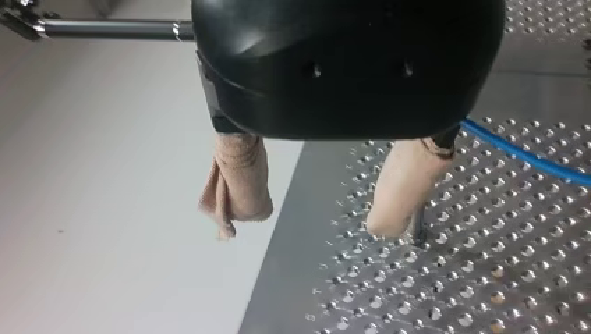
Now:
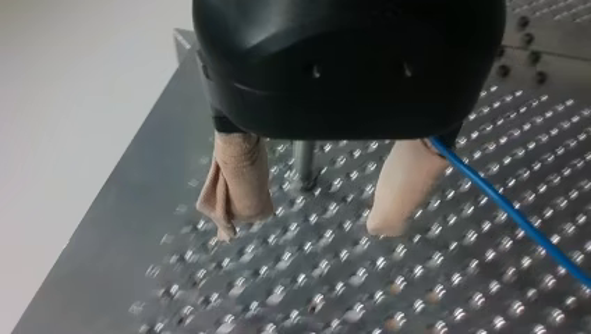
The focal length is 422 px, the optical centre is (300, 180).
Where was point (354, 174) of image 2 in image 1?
[459, 226]
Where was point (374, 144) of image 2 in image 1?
[473, 197]
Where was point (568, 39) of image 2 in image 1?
out of view
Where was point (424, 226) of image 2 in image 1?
[523, 272]
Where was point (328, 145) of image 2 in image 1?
[433, 202]
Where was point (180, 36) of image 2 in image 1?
hidden
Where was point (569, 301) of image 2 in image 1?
out of view
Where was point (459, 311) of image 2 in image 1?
out of view
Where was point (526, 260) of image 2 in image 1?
out of view
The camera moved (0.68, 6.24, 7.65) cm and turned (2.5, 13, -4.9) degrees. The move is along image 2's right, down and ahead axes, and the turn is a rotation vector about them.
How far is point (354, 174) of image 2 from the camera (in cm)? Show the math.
Same point in image 1: (459, 226)
Lens distortion: small
Corrected for the turn = (459, 226) rotated by (-2.5, -13, 4.9) degrees = (352, 251)
Disparity in y = 251 - 174 = 77 px
Pixels from centre = 251 - 180 = 71 px
Depth = (focal length × move down - pixels from centre × move ahead) / disparity = (422 × 6.24 - 71 × 7.65) / 77 = (2633.28 - 543.15) / 77 = 2090.13 / 77 = 27.1 cm
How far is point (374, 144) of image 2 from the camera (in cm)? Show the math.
Same point in image 1: (473, 197)
Lens distortion: small
Corrected for the turn = (473, 197) rotated by (-2.5, -13, 4.9) degrees = (367, 224)
Disparity in y = 224 - 144 = 80 px
Pixels from centre = 224 - 180 = 44 px
Depth = (focal length × move down - pixels from centre × move ahead) / disparity = (422 × 6.24 - 44 × 7.65) / 80 = (2633.28 - 336.6) / 80 = 2296.68 / 80 = 28.7 cm
